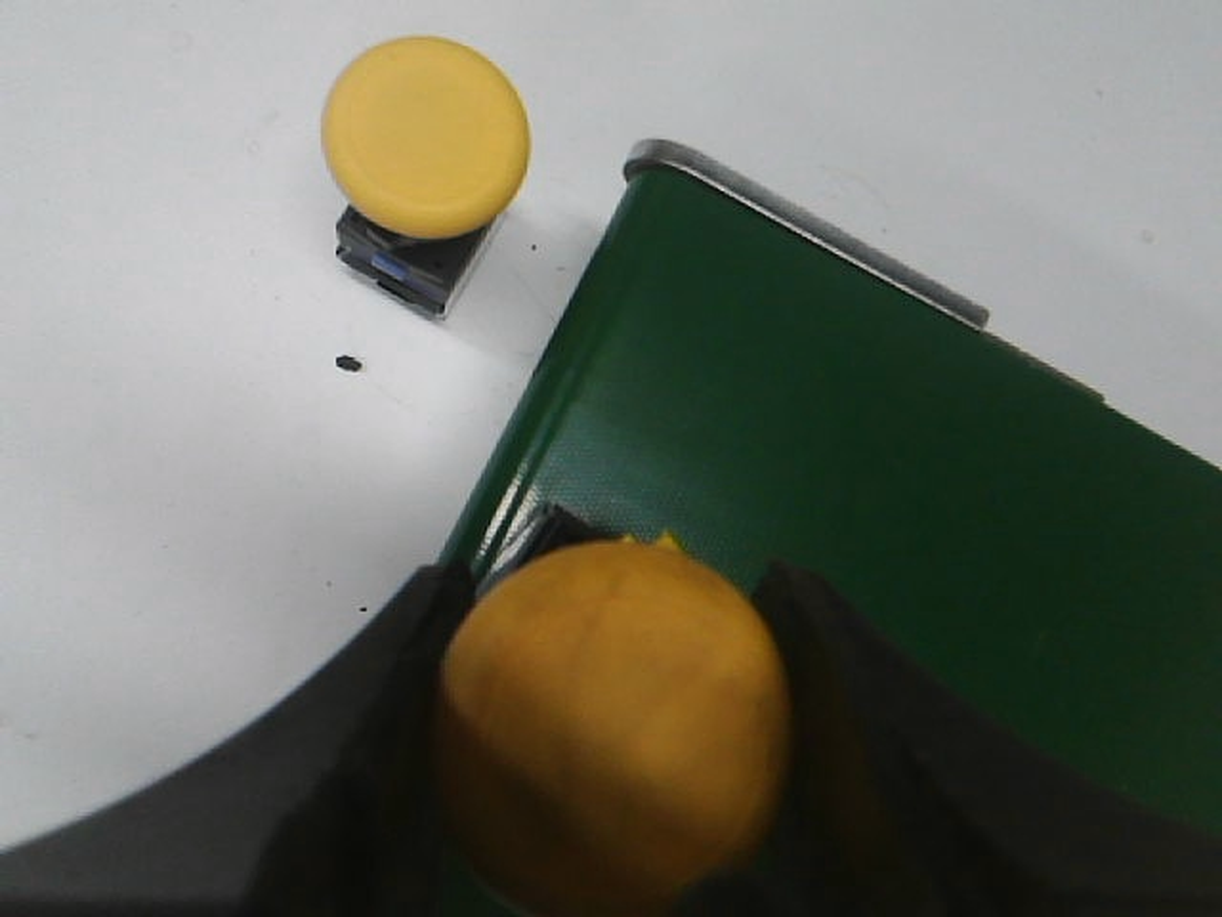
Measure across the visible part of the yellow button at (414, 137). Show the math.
Physical size ≈ 3.7 cm
Edge pixels: (323, 137), (527, 137)
Size in the image = 527 - 323 = 204 px
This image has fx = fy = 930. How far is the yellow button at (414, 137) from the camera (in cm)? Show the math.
Distance = focal length × physical size / size in the image = 930 × 3.7 / 204 = 16.9 cm
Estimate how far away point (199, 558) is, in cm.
23.0
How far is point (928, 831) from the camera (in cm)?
7.4
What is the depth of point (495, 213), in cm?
17.9
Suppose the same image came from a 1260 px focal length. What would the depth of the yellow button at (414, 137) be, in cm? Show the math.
Distance = focal length × physical size / size in the image = 1260 × 3.7 / 204 = 22.9 cm
